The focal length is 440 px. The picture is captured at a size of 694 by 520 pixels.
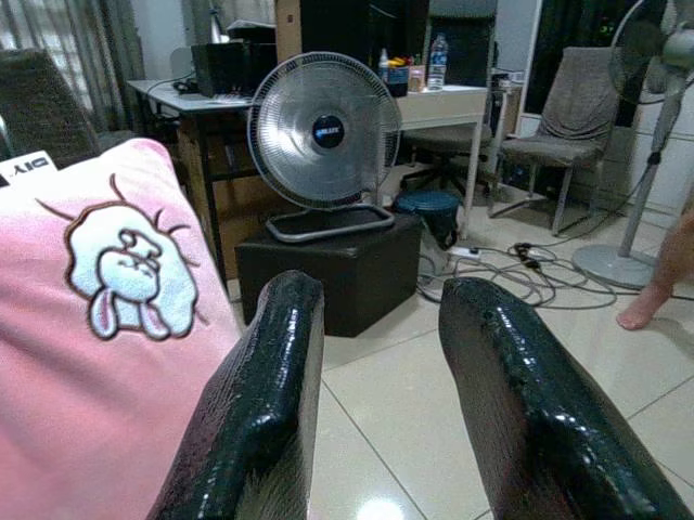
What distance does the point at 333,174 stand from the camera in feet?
4.413

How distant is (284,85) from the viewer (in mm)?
1287

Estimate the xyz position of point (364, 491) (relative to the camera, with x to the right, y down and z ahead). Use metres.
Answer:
(0.037, 0.496, 0.932)

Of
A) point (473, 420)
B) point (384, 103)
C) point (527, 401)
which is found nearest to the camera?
point (527, 401)

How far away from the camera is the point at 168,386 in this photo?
9.43 inches

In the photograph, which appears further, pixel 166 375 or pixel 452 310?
pixel 166 375

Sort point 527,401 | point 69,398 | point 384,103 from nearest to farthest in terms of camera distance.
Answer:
point 527,401 < point 69,398 < point 384,103

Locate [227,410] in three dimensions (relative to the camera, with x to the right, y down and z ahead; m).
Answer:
(-0.017, 0.021, 0.062)

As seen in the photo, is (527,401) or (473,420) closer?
(527,401)

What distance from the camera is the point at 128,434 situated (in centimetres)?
22.7

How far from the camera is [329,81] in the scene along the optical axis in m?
1.304

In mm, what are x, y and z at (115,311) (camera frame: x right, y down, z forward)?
(-121, 29, 232)

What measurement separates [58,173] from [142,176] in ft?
0.152

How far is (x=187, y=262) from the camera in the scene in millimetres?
276

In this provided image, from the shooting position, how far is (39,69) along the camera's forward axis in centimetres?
136.6

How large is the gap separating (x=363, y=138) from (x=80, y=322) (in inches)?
47.15

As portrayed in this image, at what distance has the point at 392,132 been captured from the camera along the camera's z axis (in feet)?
4.450

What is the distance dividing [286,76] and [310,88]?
0.249 feet

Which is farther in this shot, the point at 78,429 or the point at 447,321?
the point at 78,429

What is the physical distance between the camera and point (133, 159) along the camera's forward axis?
0.291 metres

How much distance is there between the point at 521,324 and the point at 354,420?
110.8 cm

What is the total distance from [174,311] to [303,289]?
203 millimetres

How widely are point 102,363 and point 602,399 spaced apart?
0.227m
